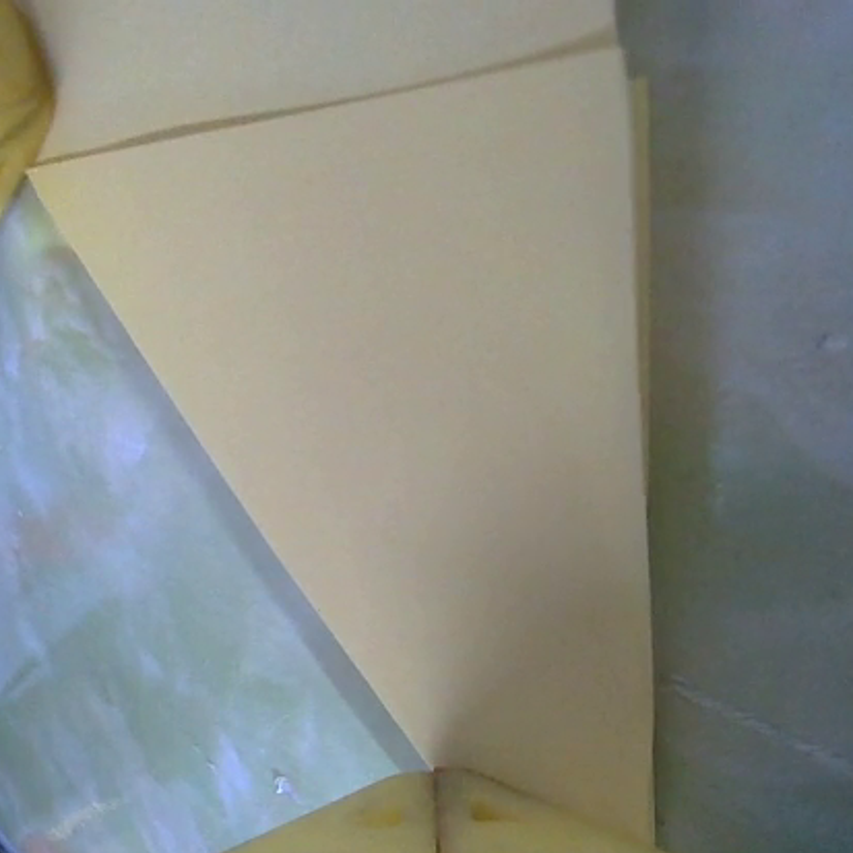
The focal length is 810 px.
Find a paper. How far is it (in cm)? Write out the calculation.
Location: (378, 298)
Edges: (325, 111), (462, 766)
Size in the image = √((462 − 325)² + (766 − 111)²) = 669 px
Real size ≈ 6.8 cm
Distance = focal length × real size ÷ size in the image = 810 × 6.8 ÷ 669 = 8.2 cm
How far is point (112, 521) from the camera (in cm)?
13.7
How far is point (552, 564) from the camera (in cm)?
7.2
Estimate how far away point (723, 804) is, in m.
0.068
